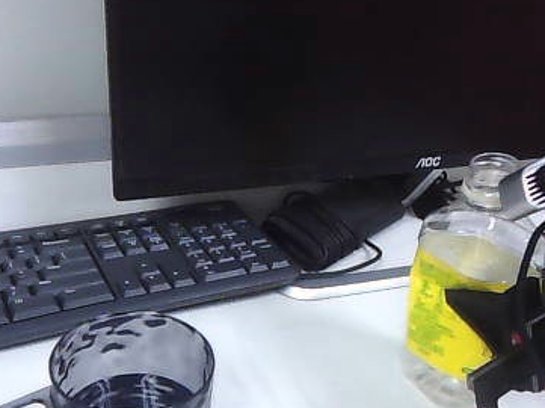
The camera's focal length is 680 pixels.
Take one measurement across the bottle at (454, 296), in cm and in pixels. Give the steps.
Actual size: about 16.9 cm
Edge pixels: (423, 393), (501, 155)
Size in pixels = sqrt((501 - 423)^2 + (393 - 155)^2) = 250 px
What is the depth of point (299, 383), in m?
0.464
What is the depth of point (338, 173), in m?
0.564
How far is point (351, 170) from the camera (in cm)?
56.7
